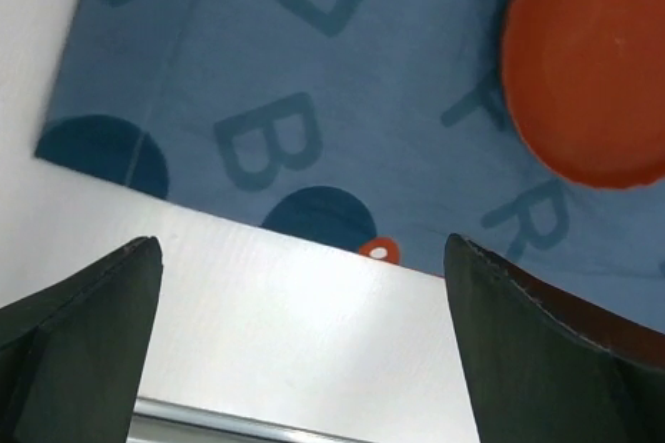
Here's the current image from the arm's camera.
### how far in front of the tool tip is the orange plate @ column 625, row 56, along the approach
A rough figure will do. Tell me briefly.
0.19 meters along the approach axis.

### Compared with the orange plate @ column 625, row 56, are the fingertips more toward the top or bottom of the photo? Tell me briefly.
The fingertips are nearer the bottom of the photo than the orange plate @ column 625, row 56.

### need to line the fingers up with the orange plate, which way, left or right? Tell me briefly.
The orange plate? right.

